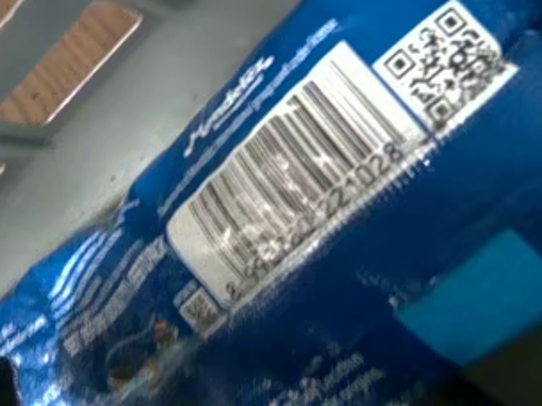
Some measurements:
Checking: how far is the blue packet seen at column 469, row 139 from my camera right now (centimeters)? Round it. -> 7 centimeters.
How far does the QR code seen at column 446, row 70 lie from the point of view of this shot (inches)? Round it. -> 3 inches.
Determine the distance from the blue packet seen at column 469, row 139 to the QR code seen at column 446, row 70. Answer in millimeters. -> 8 millimeters.
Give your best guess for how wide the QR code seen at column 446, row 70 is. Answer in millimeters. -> 12 millimeters.
